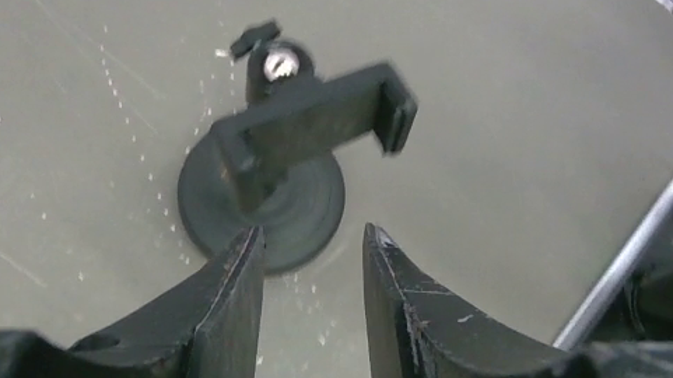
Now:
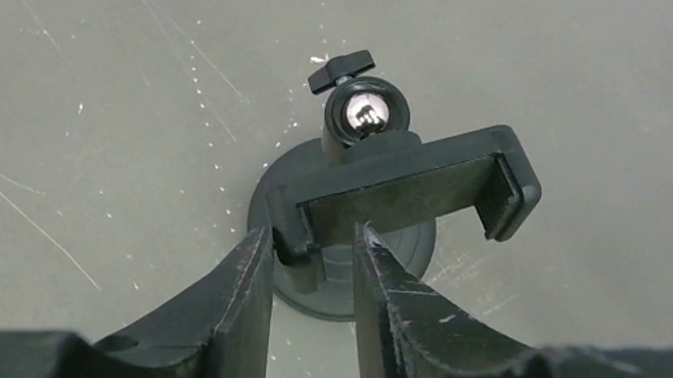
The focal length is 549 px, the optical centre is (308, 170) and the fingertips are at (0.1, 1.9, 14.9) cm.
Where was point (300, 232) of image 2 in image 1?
[241, 156]
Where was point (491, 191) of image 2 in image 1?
[382, 115]
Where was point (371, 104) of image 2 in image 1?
[284, 56]
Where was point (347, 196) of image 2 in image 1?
[277, 123]
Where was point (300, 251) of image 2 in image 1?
[241, 170]
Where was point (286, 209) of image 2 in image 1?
[229, 138]
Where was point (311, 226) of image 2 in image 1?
[249, 149]
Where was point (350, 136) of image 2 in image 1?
[269, 86]
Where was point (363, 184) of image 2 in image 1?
[287, 112]
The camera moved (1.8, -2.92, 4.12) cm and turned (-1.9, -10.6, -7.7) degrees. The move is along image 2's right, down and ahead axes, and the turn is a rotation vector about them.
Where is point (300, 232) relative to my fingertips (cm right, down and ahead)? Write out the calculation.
In image 1: (241, 156)
Lens distortion: small
With the camera's turn undone = (241, 156) rotated by (1.9, 10.6, 7.7) degrees = (346, 136)
Parallax in y = 136 - 232 = -96 px
Pixels from centre = 136 - 170 = -34 px
Depth = (focal length × move down - pixels from centre × move ahead) / parallax = (549 × (-2.92) - (-34) × 4.12) / (-96) = (-1603.08 - (-140.08)) / (-96) = -1463 / (-96) = 15.2 cm
Right of the camera = (x - centre x) × depth / focal length = (300 - 308) × 15.2 / 549 = -0.2 cm
Down from the camera = (y - centre y) × depth / focal length = (232 - 170) × 15.2 / 549 = 1.7 cm
Offset = (right, down, depth) - fingertips = (-0.2, 1.7, 15.2) - (0.1, 1.9, 14.9) = (-0.3, -0.2, 0.3) cm
Between the fingers? yes
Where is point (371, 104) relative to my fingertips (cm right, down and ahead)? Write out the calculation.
In image 1: (284, 56)
Lens distortion: small
With the camera's turn undone = (284, 56) rotated by (1.9, 10.6, 7.7) degrees = (403, 40)
Parallax in y = 40 - 104 = -64 px
Pixels from centre = 40 - 170 = -130 px
Depth = (focal length × move down - pixels from centre × move ahead) / parallax = (549 × (-2.92) - (-130) × 4.12) / (-64) = (-1603.08 - (-535.6)) / (-64) = -1067.48 / (-64) = 16.7 cm
Right of the camera = (x - centre x) × depth / focal length = (371 - 308) × 16.7 / 549 = 1.9 cm
Down from the camera = (y - centre y) × depth / focal length = (104 - 170) × 16.7 / 549 = -2.0 cm
Offset = (right, down, depth) - fingertips = (1.9, -2.0, 16.7) - (0.1, 1.9, 14.9) = (1.8, -3.9, 1.8) cm
Between the fingers? no
